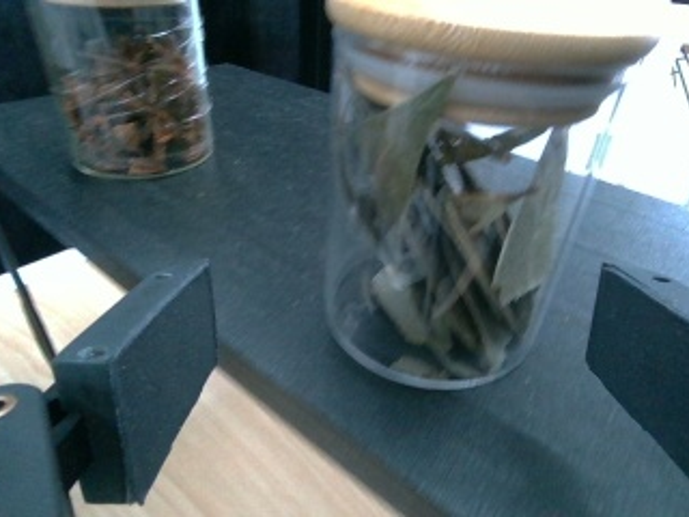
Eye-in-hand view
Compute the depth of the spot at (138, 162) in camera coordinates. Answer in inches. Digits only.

8.1

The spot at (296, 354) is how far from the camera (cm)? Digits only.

12.8

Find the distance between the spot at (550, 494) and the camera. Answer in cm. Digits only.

9.8

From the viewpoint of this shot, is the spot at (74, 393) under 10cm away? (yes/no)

yes

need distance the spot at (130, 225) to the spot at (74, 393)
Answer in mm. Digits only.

125

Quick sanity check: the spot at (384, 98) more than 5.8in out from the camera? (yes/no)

no

